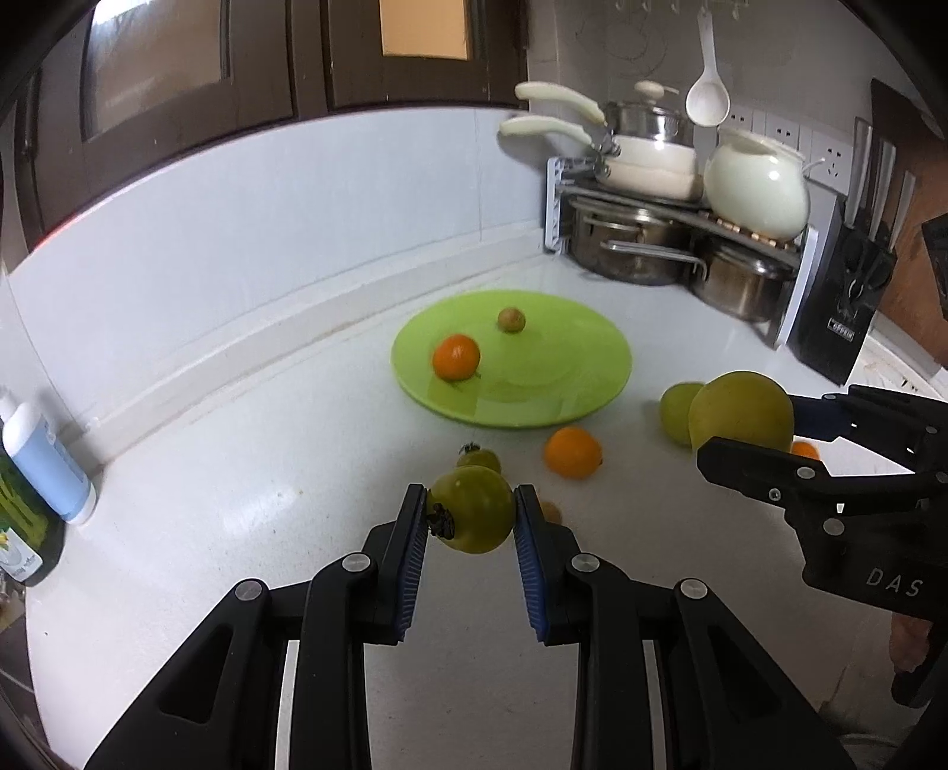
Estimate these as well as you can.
**Question:** Planning a pinch grasp on the green tomato at 472,512: how wide is it? Report lengths in millimetres. Leave out the unit.
**Answer:** 26

**Question:** Which is farther away in this picture, the green tomato-like fruit at 676,399 or the small brown fruit at 511,321?
**Answer:** small brown fruit

